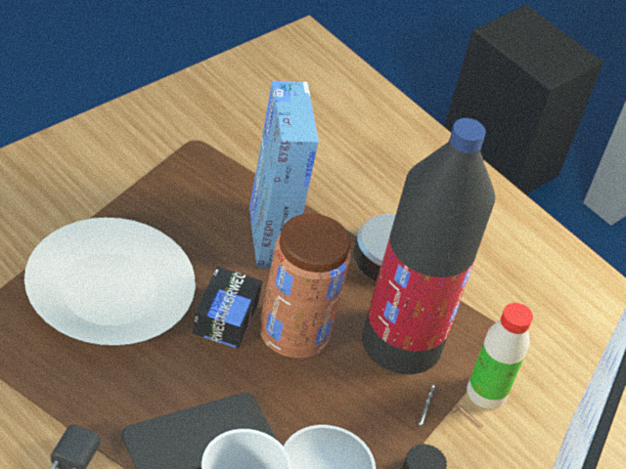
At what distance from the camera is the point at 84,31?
125.52 inches

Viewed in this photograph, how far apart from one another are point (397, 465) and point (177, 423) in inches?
8.75

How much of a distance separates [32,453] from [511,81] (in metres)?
1.704

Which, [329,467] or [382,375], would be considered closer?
[329,467]

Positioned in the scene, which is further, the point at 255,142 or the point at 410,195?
the point at 255,142

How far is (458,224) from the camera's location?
4.398 feet

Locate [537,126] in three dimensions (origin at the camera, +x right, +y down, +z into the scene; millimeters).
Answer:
(446, -215, 2848)

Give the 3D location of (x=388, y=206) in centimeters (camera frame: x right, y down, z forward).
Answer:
(8.9, -3.3, 167.7)

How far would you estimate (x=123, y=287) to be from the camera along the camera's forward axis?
152.1 cm

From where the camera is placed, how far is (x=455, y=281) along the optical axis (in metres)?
1.408

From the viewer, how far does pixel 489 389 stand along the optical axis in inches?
57.82

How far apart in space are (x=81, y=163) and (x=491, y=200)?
525 mm

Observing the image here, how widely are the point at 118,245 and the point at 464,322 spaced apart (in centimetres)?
38.6

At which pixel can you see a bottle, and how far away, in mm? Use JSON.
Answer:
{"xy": [429, 253], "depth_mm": 1372}

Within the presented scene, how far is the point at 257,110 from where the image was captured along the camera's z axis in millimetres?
1756

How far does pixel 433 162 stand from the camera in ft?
4.387

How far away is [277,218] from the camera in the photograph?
1.519m

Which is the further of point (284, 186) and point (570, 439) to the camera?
point (284, 186)

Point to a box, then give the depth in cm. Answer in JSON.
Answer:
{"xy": [282, 165], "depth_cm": 146.2}
